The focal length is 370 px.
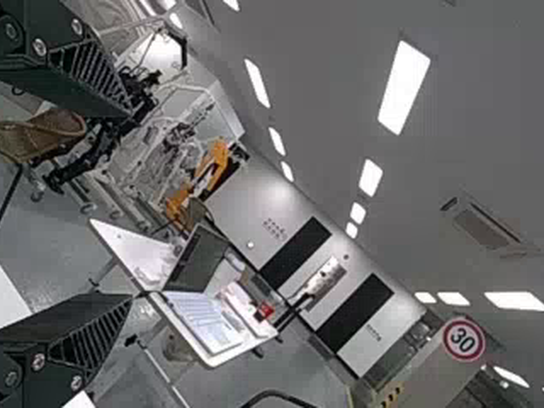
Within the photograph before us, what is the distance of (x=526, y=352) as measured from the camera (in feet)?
19.665

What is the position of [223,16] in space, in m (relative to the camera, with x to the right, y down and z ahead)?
(-0.644, -2.486, 4.828)

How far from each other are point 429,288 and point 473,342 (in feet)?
11.146

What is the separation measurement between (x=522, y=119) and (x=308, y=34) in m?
2.057

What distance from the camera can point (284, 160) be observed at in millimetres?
8024

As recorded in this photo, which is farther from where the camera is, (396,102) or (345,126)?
(345,126)

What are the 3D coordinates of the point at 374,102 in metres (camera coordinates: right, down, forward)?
(1.007, -0.996, 3.651)

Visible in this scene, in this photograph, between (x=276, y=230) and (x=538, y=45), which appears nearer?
(x=538, y=45)

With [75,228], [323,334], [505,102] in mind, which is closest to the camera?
[505,102]

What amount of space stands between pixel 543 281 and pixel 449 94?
241.1cm

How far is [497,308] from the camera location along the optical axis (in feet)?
17.874

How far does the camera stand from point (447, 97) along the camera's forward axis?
110.54 inches

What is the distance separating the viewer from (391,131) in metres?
3.861

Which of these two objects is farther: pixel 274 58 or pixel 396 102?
pixel 274 58

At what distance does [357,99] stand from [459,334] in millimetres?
2876

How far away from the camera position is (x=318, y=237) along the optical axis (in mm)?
9039

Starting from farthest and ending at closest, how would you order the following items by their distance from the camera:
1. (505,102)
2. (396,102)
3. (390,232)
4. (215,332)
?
(390,232) > (396,102) > (505,102) > (215,332)

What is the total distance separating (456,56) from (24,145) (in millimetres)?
2655

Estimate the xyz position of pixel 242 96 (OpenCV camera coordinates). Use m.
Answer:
(-0.568, -2.044, 6.954)

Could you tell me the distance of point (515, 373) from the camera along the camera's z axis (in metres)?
7.372

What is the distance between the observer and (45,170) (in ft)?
10.991

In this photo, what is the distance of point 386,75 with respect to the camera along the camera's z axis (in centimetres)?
316.2

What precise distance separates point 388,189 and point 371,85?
6.577ft
